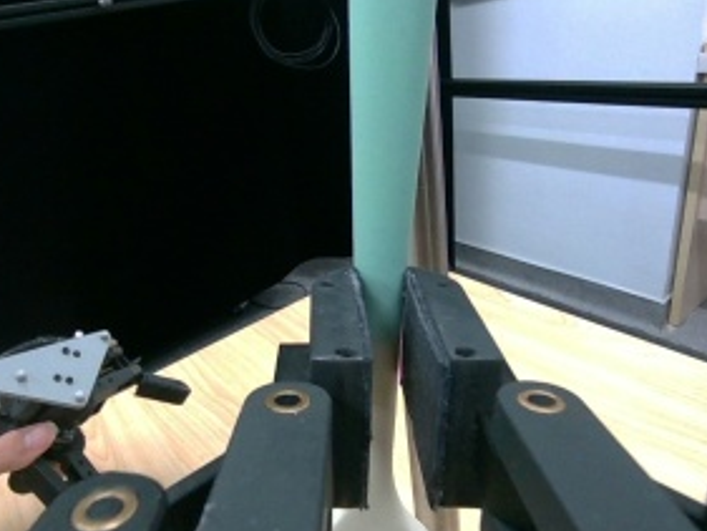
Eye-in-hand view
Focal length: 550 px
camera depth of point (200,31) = 1.19 meters
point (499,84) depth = 1.31 meters
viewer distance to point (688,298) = 1.51 meters
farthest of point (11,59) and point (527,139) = Point (527,139)
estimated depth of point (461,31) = 1.62 meters
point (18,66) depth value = 0.97 meters
